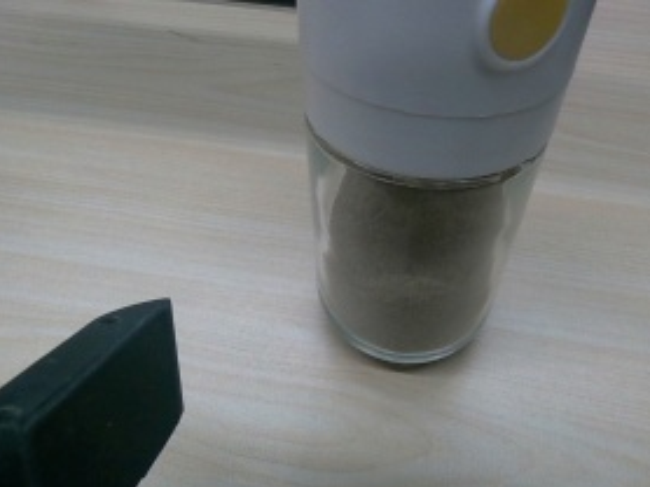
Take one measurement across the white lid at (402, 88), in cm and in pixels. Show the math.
Actual span ≈ 5.1 cm
Opposite edges: (307, 88), (564, 88)
Span in the image = 564 - 307 = 257 px
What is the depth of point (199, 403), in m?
0.15
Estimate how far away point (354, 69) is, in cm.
9.2
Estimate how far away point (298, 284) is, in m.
0.19
